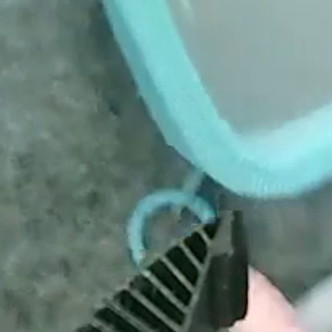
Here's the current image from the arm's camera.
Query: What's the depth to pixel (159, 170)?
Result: Estimated at 7.4 inches.
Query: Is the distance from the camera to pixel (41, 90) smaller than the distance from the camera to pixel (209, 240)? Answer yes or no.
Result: no
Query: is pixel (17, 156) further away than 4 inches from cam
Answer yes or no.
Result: yes
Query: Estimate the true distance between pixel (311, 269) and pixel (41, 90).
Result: That's roughly 3.2 inches.
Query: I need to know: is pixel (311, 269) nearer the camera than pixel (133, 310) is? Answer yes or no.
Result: no
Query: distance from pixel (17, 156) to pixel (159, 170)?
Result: Looks like 1.4 inches.
